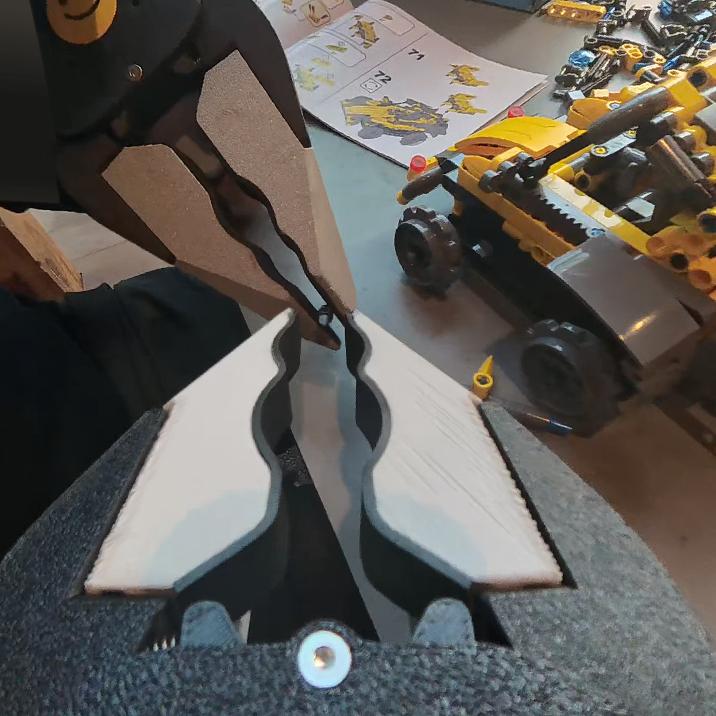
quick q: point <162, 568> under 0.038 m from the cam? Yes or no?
No.
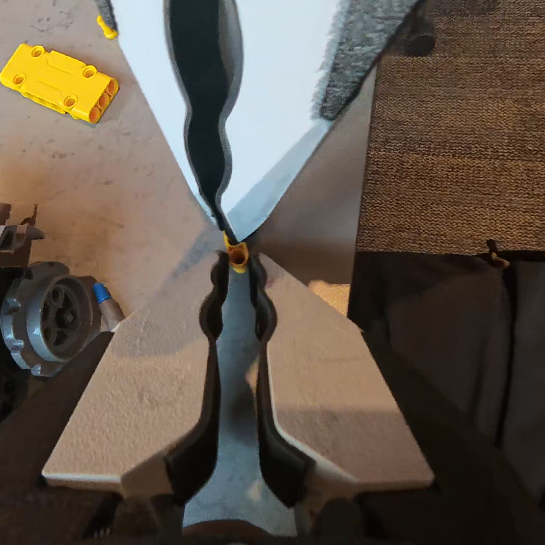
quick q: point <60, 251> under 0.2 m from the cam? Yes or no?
Yes.
